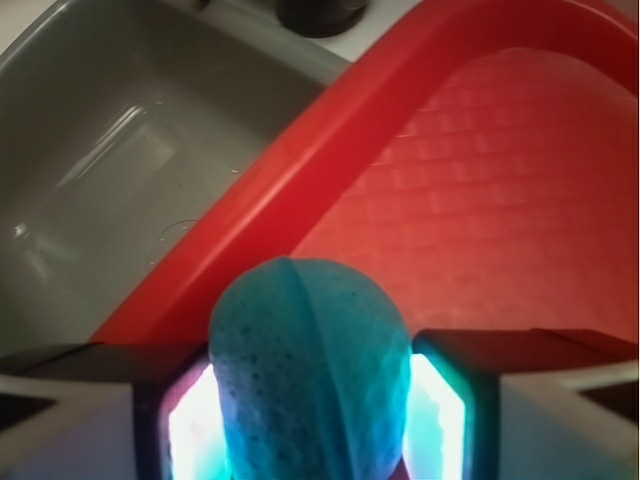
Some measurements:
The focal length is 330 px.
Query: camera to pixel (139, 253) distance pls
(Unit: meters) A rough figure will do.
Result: 0.15 m
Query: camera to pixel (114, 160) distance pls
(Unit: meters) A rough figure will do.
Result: 0.17 m
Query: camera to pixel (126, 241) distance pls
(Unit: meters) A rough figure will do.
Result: 0.15 m
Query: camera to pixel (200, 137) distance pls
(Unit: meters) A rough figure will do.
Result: 0.17 m
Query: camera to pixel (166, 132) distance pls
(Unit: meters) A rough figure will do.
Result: 0.17 m
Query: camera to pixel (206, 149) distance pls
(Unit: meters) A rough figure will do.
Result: 0.16 m
